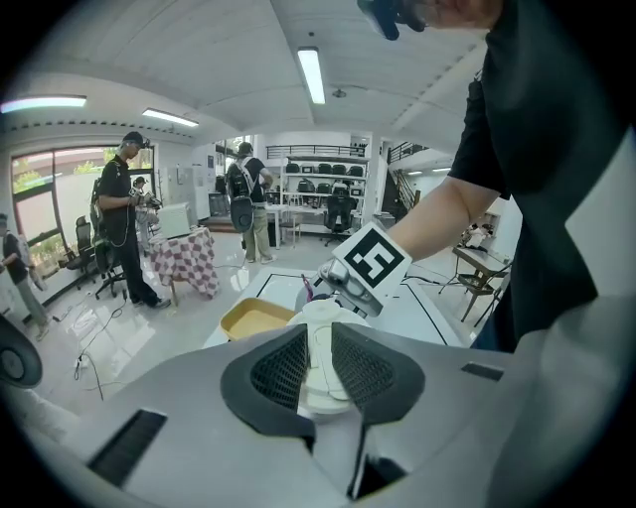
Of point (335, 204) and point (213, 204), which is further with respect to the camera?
point (213, 204)

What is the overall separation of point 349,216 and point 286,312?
312.6 cm

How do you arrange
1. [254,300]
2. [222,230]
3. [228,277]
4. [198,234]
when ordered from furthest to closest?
[222,230]
[228,277]
[198,234]
[254,300]

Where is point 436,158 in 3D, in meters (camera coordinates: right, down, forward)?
(4.835, -3.985, 4.659)

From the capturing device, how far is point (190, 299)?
144.9 centimetres

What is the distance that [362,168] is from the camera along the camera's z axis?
3.348 m

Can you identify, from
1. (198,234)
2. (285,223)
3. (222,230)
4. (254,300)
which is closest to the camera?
(254,300)

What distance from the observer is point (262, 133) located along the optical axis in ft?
11.717

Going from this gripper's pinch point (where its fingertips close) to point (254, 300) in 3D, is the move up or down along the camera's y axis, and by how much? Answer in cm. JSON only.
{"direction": "down", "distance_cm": 6.6}

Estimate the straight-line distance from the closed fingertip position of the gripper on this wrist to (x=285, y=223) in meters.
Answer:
3.113

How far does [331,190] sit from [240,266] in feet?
9.078

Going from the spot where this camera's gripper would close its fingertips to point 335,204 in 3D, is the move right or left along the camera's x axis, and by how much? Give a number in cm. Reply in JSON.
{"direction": "right", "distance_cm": 33.1}

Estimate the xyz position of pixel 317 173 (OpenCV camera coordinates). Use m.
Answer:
(-0.046, -2.018, 3.465)

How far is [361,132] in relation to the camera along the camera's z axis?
3.369m

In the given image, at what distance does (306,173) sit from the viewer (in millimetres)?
3444

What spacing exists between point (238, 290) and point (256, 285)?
1.543 meters

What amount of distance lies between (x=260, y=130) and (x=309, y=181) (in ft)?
7.247

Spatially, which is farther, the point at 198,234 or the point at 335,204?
the point at 335,204

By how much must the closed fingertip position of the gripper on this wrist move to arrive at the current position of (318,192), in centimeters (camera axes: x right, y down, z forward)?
(-3.0, -161.8, 355.4)

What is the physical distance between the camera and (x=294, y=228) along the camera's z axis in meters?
3.066

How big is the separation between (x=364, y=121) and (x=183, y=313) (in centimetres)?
527.5

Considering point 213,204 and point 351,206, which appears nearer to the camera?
point 351,206

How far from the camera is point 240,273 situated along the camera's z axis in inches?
82.48

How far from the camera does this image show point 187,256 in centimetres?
114.5

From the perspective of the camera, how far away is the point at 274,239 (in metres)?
3.030

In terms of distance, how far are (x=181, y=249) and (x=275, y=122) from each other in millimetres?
4124

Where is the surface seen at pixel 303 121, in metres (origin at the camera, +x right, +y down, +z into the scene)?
(-0.417, -3.530, 3.219)
